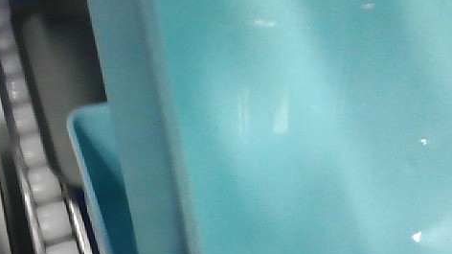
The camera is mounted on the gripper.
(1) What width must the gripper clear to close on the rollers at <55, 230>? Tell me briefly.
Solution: Measured across, the rollers at <55, 230> comes to 23 millimeters.
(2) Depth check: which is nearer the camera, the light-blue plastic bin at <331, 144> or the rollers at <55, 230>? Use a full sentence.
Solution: When the light-blue plastic bin at <331, 144> and the rollers at <55, 230> are compared by distance to the camera, the closer is the light-blue plastic bin.
